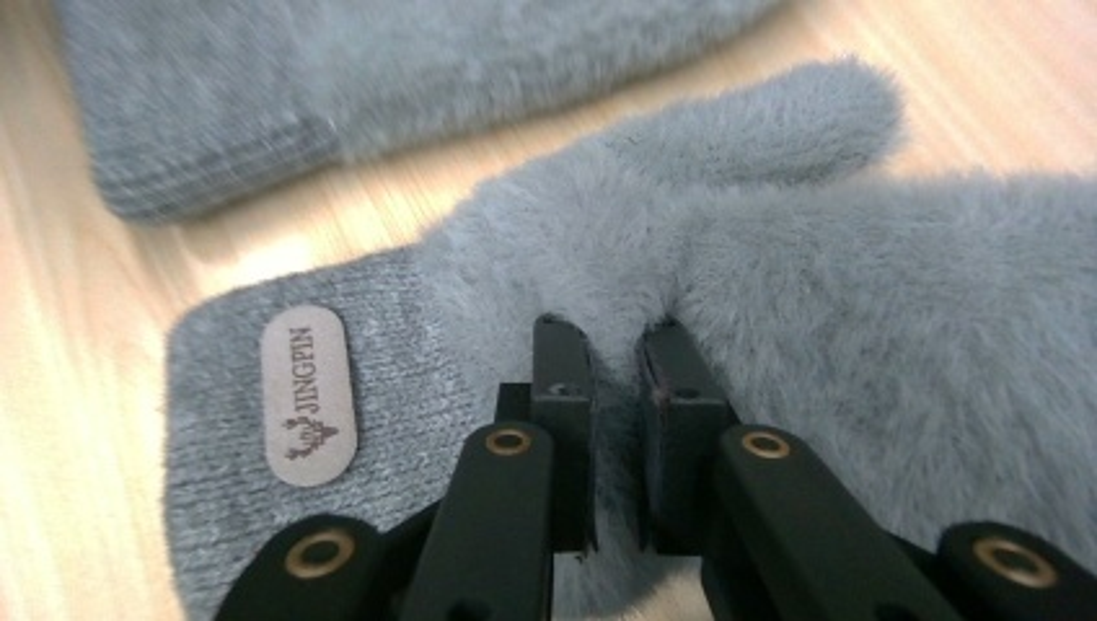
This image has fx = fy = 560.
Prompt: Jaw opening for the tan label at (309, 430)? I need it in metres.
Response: 0.020 m wide.

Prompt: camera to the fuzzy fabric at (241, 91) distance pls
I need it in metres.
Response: 0.141 m, roughly.

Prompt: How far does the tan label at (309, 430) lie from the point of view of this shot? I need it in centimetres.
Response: The tan label at (309, 430) sits about 12.5 cm away.

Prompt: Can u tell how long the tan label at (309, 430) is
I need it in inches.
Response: I make the tan label at (309, 430) about 1.6 in.

